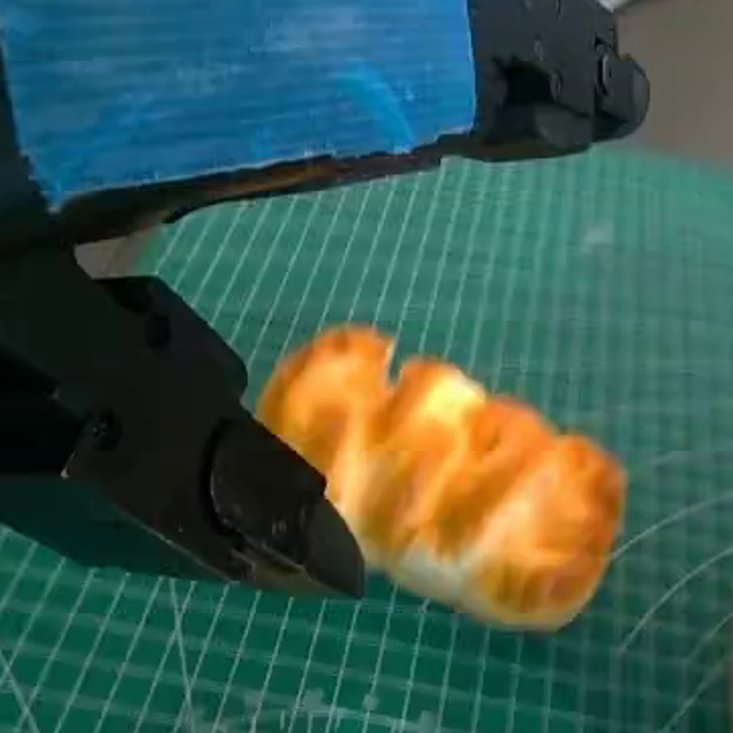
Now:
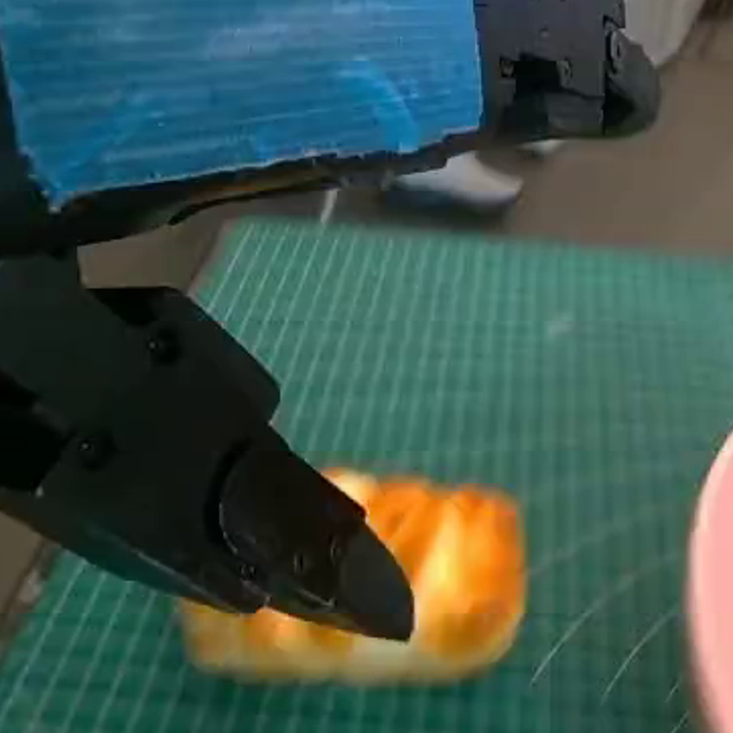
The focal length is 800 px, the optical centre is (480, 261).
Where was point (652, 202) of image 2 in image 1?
[679, 103]
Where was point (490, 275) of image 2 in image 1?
[524, 171]
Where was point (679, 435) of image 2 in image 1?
[722, 372]
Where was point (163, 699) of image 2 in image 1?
[134, 619]
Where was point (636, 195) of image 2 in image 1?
[662, 95]
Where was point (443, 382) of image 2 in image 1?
[465, 288]
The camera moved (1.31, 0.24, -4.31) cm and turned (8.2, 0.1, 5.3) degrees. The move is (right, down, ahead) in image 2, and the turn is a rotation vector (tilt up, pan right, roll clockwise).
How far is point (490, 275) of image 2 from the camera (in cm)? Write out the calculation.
Match in image 1: (524, 171)
Lens distortion: small
Without the rotation = (524, 171) rotated by (-8.2, -0.1, -5.3) degrees = (519, 282)
Disparity in x = 519 - 490 = 29 px
Pixels from centre = 519 - 480 = 39 px
Depth = (focal length · move right - pixels from centre · move ahead) / disparity = (800 · 1.31 - 39 · (-4.31)) / 29 = (1048 - (-168.09)) / 29 = 1216.09 / 29 = 41.9 cm
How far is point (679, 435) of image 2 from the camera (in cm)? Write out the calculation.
Match in image 1: (722, 372)
Lens distortion: small
Without the rotation = (722, 372) rotated by (-8.2, -0.1, -5.3) degrees = (742, 468)
Disparity in x = 742 - 679 = 63 px
Pixels from centre = 742 - 480 = 262 px
Depth = (focal length · move right - pixels from centre · move ahead) / disparity = (800 · 1.31 - 262 · (-4.31)) / 63 = (1048 - (-1129.22)) / 63 = 2177.22 / 63 = 34.6 cm
